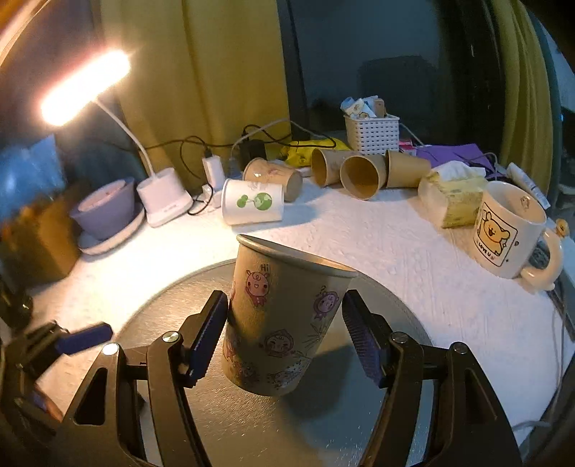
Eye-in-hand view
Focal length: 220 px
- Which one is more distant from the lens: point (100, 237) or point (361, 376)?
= point (100, 237)
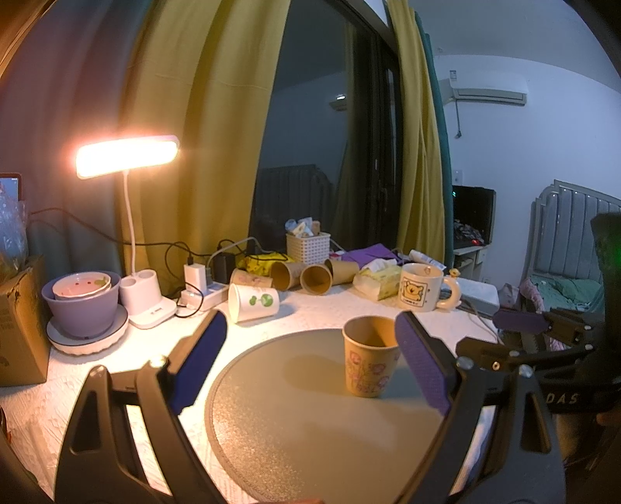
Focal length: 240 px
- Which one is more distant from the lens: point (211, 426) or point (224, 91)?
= point (224, 91)
